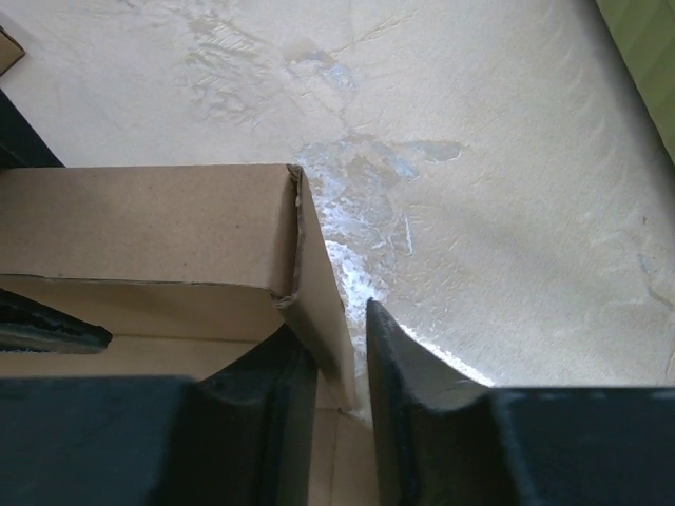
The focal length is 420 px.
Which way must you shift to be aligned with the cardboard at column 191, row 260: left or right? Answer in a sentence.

Compared with the jaws, the cardboard at column 191, row 260 is off to the left.

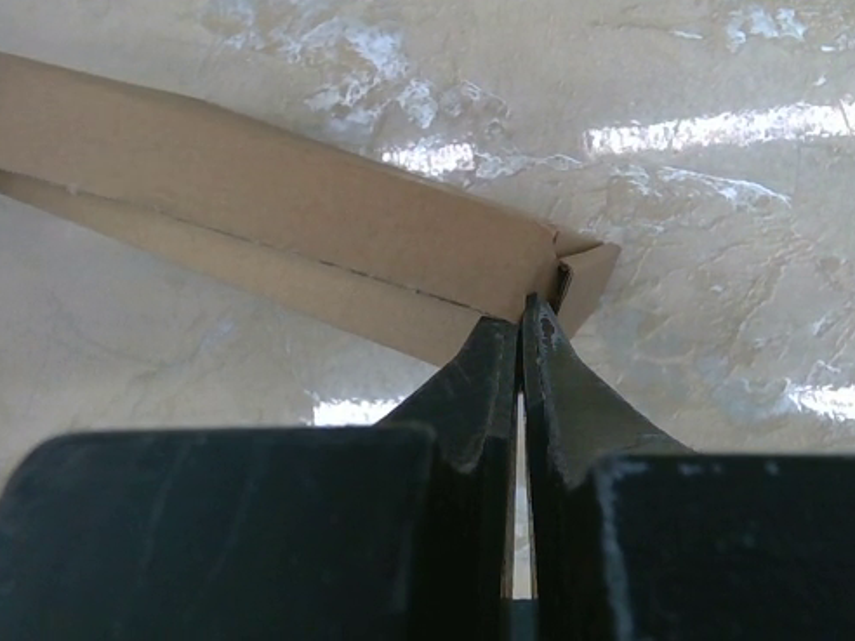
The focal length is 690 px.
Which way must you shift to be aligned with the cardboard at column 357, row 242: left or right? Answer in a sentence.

Compared with the jaws, the cardboard is off to the left.

